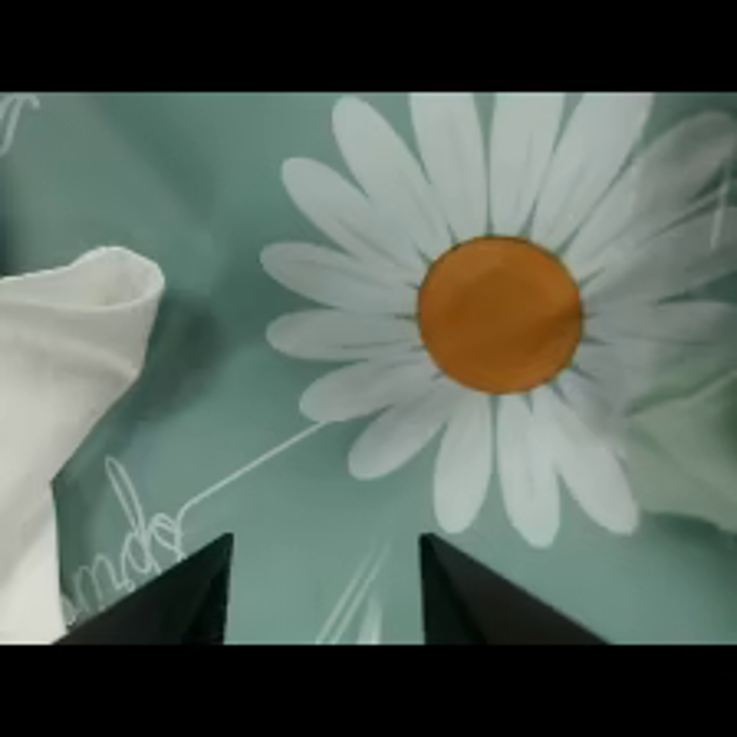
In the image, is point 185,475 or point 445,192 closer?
point 445,192

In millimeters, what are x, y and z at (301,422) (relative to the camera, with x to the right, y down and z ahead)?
(-6, 4, 224)

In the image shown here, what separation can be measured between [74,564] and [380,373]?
0.505 ft

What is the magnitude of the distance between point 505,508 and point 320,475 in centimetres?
5.5

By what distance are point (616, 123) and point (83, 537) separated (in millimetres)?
222

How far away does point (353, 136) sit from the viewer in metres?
0.18

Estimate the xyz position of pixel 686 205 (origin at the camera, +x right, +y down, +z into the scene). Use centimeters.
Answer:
(7.9, -4.4, 16.3)

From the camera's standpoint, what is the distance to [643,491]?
194mm

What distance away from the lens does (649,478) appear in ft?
0.63

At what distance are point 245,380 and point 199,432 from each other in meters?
0.03

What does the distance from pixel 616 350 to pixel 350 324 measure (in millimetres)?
68

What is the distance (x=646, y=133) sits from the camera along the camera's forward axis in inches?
6.32

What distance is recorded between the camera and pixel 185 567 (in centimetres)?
16.8

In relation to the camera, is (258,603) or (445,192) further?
(258,603)

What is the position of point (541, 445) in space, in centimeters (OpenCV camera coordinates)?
(5.8, 1.0, 19.9)

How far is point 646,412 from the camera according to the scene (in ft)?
0.61

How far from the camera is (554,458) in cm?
20.0

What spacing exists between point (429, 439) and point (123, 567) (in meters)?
0.13

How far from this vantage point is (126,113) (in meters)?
0.20

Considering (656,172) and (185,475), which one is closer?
(656,172)

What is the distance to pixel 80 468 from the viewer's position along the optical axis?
0.877 feet
